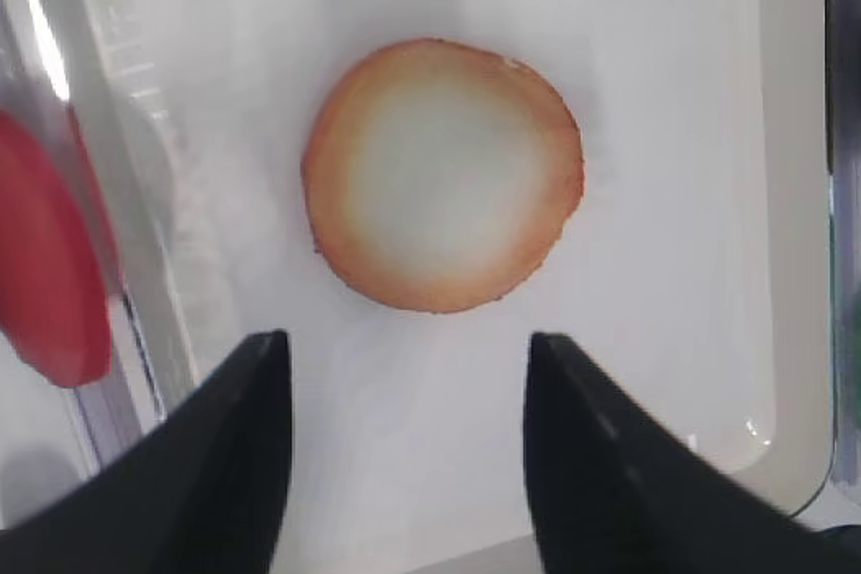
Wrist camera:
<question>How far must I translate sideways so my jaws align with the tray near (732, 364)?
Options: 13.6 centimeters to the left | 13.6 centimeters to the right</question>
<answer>13.6 centimeters to the right</answer>
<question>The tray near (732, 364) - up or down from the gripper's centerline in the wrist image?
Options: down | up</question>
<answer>down</answer>
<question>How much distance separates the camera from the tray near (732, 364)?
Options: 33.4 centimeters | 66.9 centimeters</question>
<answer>33.4 centimeters</answer>
